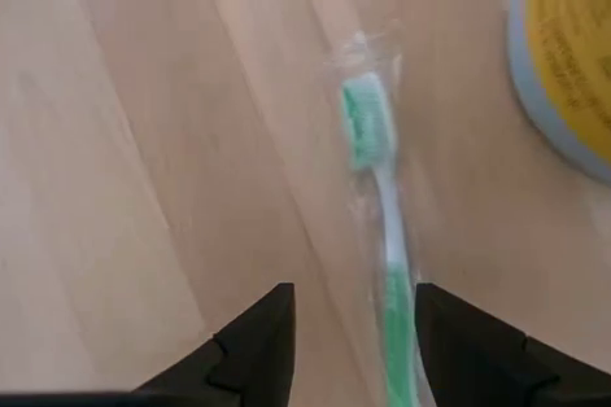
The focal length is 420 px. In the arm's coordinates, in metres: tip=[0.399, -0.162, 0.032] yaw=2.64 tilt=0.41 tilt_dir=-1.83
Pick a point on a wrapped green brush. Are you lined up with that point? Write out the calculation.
Wrapped green brush: pixel (397, 311)
Spot straight below the gripper: (362, 286)
Error right in the image ≈ 0.012 m
Error up in the image ≈ -0.009 m
Image right, in the arm's axes = (cos(yaw), sin(yaw)) = (cos(2.64), sin(2.64)) = (-0.877, 0.481)
Image up, in the arm's axes = (-sin(yaw), cos(yaw)) = (-0.481, -0.877)
Move = error right × image right + error up × image up = 0.012 × (-0.877, 0.481) + (-0.009) × (-0.481, -0.877) = (-0.006, 0.014) m
Goal = tip + move = (0.399, -0.162) + (-0.006, 0.014) = (0.393, -0.148) m
Length of the move = √((-0.006)² + 0.014²) = 0.015 m
Lined up (within 0.02 m)? 0.015 < 0.02, so yes
